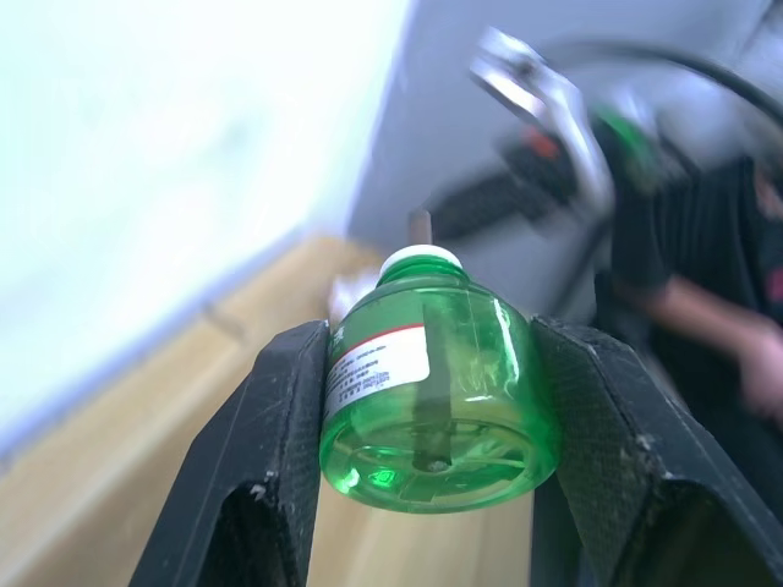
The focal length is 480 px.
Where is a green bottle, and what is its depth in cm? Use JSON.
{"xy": [438, 422], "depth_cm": 7.2}
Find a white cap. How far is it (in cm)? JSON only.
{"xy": [417, 250], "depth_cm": 11.2}
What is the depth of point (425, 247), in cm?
11.3
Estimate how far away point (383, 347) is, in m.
0.079
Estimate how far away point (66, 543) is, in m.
0.237
